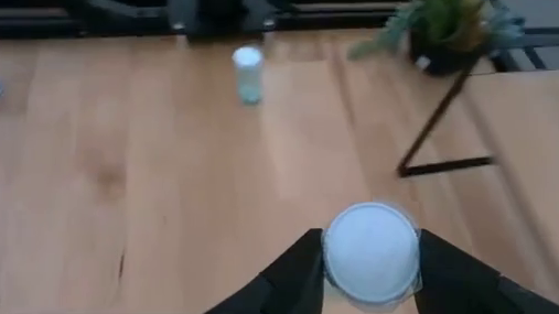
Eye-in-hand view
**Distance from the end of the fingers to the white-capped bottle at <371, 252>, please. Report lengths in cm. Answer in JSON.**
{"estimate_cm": 1.8}

